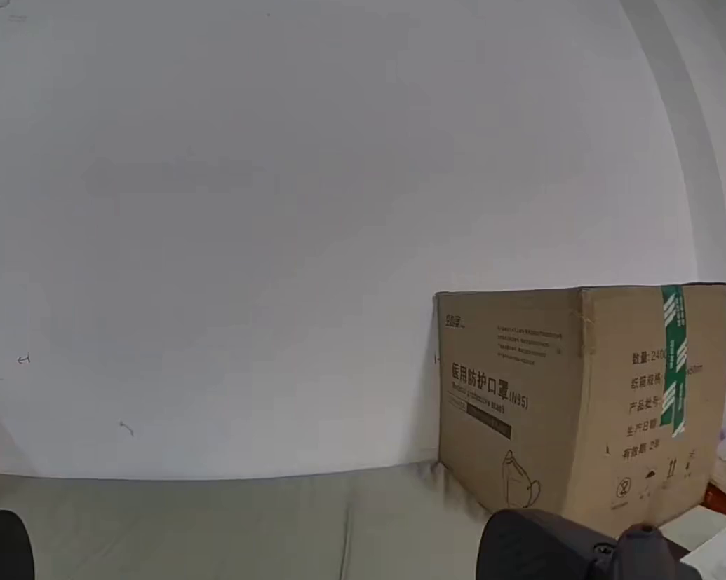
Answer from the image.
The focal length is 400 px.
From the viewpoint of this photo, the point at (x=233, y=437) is 102cm away.
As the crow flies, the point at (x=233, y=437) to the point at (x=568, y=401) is 85cm.
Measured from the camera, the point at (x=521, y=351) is 76cm away.
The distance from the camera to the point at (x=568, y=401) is 61cm.
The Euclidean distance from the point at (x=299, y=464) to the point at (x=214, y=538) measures 39cm.
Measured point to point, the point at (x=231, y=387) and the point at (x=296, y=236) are 46cm apart.
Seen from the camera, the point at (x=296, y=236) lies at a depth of 109cm.
